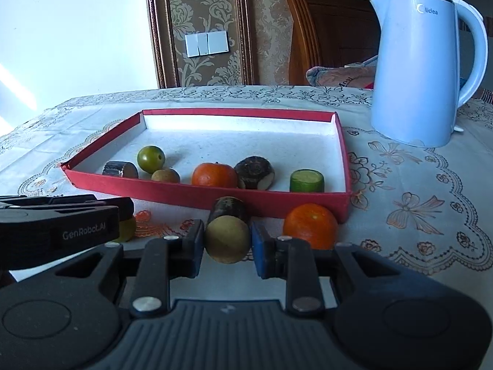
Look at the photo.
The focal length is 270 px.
- Loading items starting from the right side of the image, is the green round fruit near (150, 156) loaded before or after the pale blue electric kettle?
- after
- Which side should I shove the small round yellow-brown fruit near (162, 174) from, left or right, so it slides out of the frame across the more distant side edge?
- left
- In photo terms, if a rope tied to the green round fruit near (150, 156) is pulled leftwards, does the green round fruit near (150, 156) move away from the centre or toward the centre?
- away from the centre
- Would the pale blue electric kettle be right of centre in a horizontally flipped copy of this image?
- no
- Cutting the print down the middle and keeping only the right piece, would you still have most of the small round yellow-brown fruit near (162, 174)?
- no
